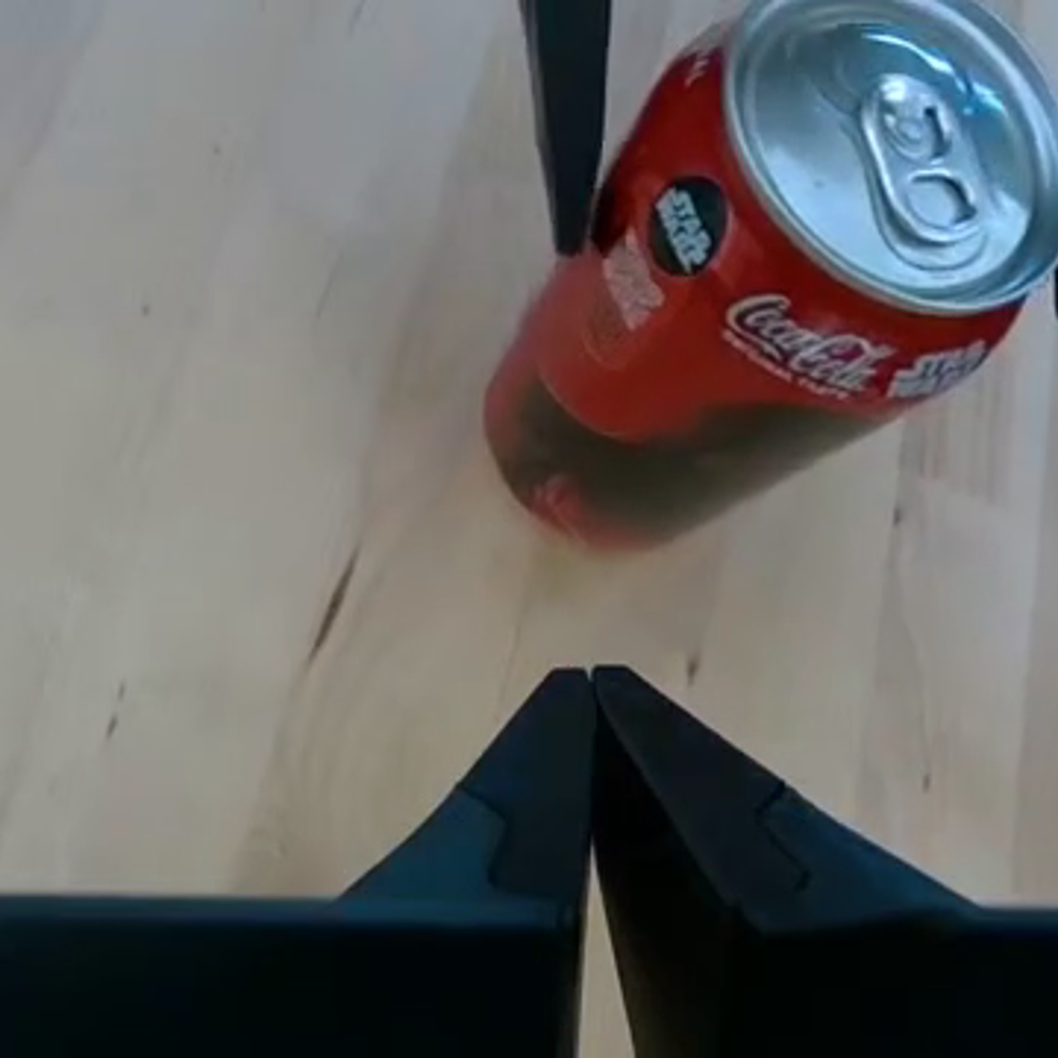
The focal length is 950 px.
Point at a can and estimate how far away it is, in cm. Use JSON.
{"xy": [833, 221], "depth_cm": 12.0}
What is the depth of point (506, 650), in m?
0.224
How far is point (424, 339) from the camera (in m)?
0.236
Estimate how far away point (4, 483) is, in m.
0.205
